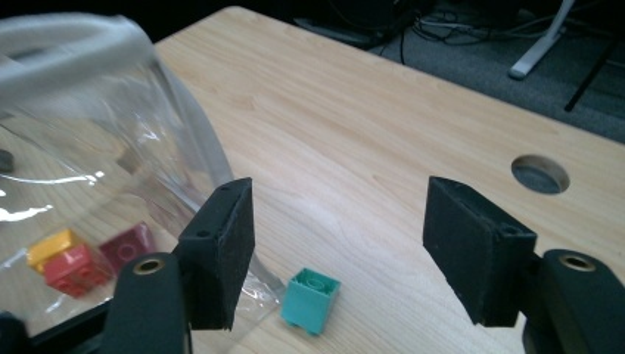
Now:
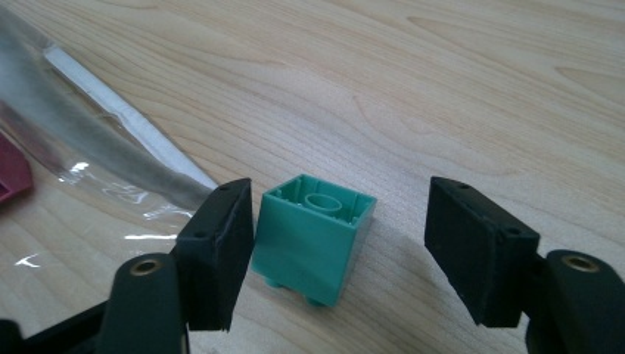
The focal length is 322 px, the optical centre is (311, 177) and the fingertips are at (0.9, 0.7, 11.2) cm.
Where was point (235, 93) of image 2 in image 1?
[273, 212]
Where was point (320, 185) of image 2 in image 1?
[313, 274]
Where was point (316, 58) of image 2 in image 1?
[320, 195]
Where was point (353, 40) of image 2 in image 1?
[341, 186]
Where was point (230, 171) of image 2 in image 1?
[269, 258]
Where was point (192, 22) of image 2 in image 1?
[247, 160]
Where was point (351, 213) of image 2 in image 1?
[328, 289]
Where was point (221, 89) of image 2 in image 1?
[265, 208]
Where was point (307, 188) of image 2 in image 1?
[307, 276]
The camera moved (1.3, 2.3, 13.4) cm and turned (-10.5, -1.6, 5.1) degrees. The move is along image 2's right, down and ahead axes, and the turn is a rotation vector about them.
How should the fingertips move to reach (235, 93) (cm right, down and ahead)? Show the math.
In image 1: (273, 212)
Lens distortion: small
With the camera's turn undone = (273, 212) rotated by (10.5, 1.6, -5.1) degrees = (283, 156)
Shift in y = 156 - 93 = 63 px
Pixels from centre = 156 - 177 = -21 px
Depth = (focal length · move down - pixels from centre · move ahead) / shift = (322 · 2.3 - (-21) · 13.4) / 63 = (740.6 - (-281.4)) / 63 = 1022 / 63 = 16.2 cm
Right of the camera = (x - centre x) · depth / focal length = (235 - 311) · 16.2 / 322 = -3.8 cm
Down from the camera = (y - centre y) · depth / focal length = (93 - 177) · 16.2 / 322 = -4.2 cm
From the fingertips = (right, down, depth) - fingertips = (-3.8, -4.2, 16.2) - (0.9, 0.7, 11.2) = (-4.7, -4.9, 5.0) cm
Between the fingers? no
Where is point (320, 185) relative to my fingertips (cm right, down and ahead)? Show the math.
In image 1: (313, 274)
Lens distortion: small
With the camera's turn undone = (313, 274) rotated by (10.5, 1.6, -5.1) degrees = (328, 212)
Shift in y = 212 - 185 = 27 px
Pixels from centre = 212 - 177 = 35 px
Depth = (focal length · move down - pixels from centre · move ahead) / shift = (322 · 2.3 - 35 · 13.4) / 27 = (740.6 - 469) / 27 = 271.6 / 27 = 10.1 cm
Right of the camera = (x - centre x) · depth / focal length = (320 - 311) · 10.1 / 322 = 0.3 cm
Down from the camera = (y - centre y) · depth / focal length = (185 - 177) · 10.1 / 322 = 0.3 cm
From the fingertips = (right, down, depth) - fingertips = (0.3, 0.3, 10.1) - (0.9, 0.7, 11.2) = (-0.6, -0.4, -1.1) cm
Between the fingers? yes
